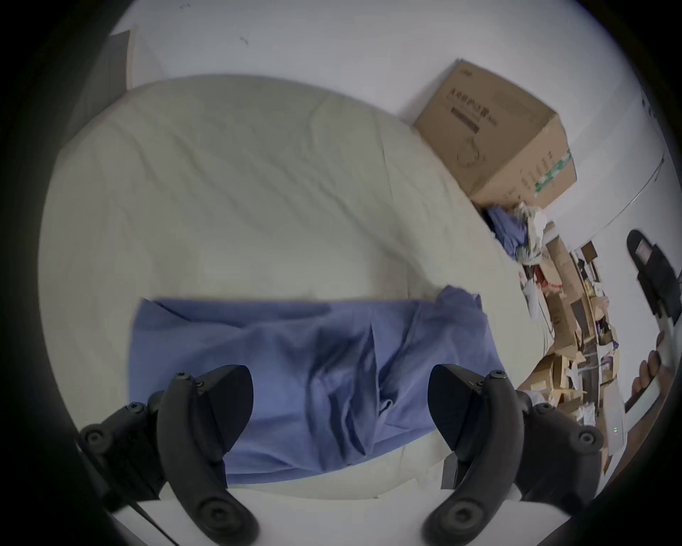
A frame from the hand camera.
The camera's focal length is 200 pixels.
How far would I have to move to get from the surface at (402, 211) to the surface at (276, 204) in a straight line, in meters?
0.228 meters
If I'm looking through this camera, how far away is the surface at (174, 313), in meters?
0.143 meters
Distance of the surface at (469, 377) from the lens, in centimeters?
6.9 centimeters
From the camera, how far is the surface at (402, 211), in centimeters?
35.5 centimeters
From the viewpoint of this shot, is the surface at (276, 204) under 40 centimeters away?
yes
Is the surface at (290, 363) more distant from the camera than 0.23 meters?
no
